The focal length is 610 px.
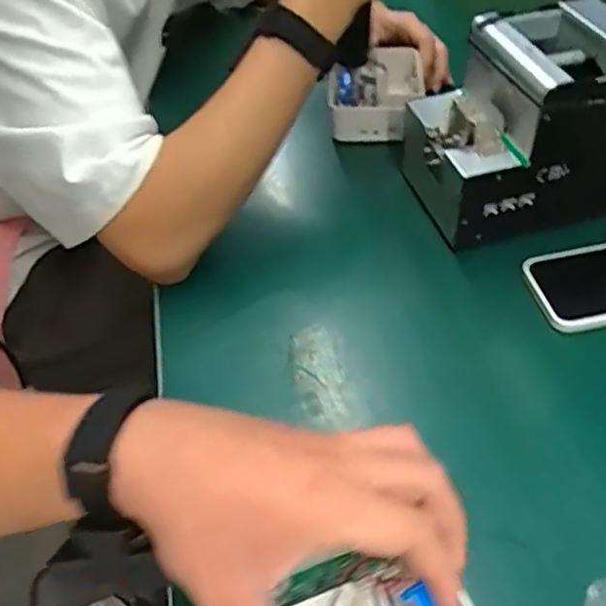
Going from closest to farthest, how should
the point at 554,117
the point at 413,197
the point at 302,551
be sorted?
the point at 302,551 → the point at 554,117 → the point at 413,197

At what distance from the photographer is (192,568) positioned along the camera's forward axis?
0.933 ft

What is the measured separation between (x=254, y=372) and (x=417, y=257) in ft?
0.637

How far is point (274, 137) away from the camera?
49.2cm

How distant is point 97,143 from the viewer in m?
0.463

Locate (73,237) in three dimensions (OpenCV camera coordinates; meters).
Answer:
(-0.185, -0.053, 0.510)

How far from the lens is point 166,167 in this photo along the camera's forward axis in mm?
458

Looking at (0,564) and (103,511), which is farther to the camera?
(0,564)

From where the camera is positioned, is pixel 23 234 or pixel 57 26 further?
pixel 23 234

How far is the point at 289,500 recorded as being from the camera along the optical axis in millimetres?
275

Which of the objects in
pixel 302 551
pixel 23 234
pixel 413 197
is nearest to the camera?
pixel 302 551

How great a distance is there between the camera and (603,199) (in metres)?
0.533

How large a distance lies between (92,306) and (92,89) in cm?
28.8

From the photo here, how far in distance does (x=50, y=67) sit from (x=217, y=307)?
0.793 feet

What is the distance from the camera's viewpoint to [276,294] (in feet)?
1.940

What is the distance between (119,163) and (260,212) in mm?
148

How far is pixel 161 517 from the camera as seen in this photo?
0.290 m

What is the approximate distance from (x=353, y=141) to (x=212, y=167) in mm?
229

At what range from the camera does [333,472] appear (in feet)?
0.948

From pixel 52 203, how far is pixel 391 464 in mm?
337

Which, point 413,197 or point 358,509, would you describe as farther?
point 413,197

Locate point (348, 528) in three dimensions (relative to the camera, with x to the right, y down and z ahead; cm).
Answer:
(2.1, 10.1, 27.2)

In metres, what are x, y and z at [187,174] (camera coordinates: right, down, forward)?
(-0.085, -0.095, 0.463)
